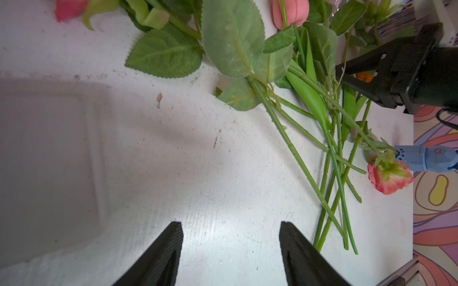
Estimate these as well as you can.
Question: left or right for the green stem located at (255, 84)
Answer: right

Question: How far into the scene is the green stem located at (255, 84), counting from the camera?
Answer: 13.2 cm

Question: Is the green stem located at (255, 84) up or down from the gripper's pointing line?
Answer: up

